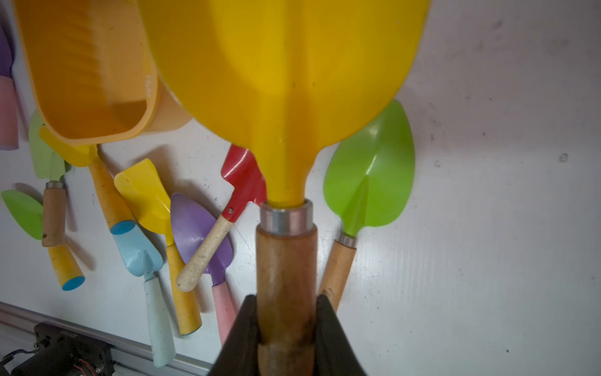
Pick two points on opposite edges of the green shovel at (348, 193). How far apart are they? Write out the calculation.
Physical size ≈ 7.0 cm
Opposite edges: (325, 178), (391, 222)
Size in pixels = √((391 − 325)² + (222 − 178)²) = 79 px
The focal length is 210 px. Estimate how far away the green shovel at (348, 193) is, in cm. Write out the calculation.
Depth = focal length × physical size / size in pixels = 210 × 7.0 / 79 = 18.6 cm
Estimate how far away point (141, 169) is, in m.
0.25
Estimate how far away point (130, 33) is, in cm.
24.0
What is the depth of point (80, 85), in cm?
25.5
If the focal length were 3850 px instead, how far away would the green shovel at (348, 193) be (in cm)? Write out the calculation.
Depth = focal length × physical size / size in pixels = 3850 × 7.0 / 79 = 341.1 cm
